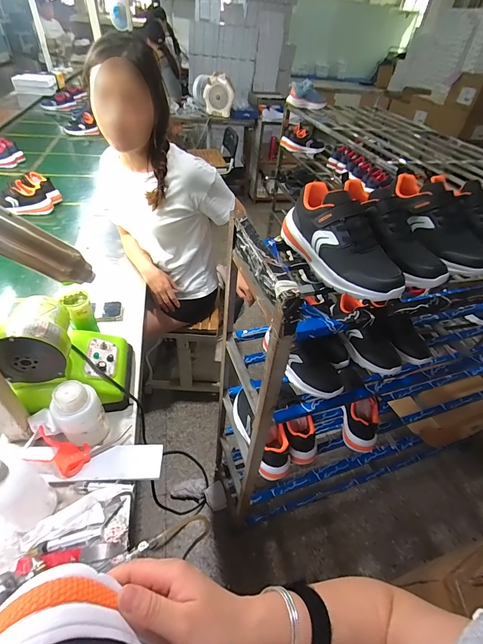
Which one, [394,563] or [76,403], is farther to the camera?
[394,563]

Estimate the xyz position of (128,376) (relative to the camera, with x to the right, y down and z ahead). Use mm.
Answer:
(-277, 133, 770)

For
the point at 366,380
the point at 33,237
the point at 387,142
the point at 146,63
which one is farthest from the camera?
the point at 387,142

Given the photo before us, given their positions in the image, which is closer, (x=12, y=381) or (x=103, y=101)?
(x=12, y=381)

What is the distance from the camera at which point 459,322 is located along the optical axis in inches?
57.50

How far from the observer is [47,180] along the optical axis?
1.441 meters

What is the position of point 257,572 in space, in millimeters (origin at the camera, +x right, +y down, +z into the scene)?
(58, 896, 1125)

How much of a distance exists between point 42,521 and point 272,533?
3.090 feet

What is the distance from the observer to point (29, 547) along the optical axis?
514 millimetres

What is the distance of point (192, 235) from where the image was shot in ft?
3.493

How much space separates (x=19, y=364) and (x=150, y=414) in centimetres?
99.6

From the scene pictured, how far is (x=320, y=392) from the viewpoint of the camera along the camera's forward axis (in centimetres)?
64.7

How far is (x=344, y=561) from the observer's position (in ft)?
3.938

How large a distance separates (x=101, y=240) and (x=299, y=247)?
91.8cm

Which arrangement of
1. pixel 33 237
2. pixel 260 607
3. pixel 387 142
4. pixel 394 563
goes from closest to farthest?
pixel 260 607 → pixel 33 237 → pixel 394 563 → pixel 387 142

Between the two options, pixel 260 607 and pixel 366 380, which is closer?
pixel 260 607

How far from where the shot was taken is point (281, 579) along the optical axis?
1.108 metres

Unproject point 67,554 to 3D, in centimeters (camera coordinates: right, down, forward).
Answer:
(-28.4, 37.9, 51.2)

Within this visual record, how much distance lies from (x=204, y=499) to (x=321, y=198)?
1.192 m

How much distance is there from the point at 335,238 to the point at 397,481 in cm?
142.3

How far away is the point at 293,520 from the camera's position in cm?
126.0

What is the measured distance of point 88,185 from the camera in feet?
6.055

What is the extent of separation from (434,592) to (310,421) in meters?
0.516
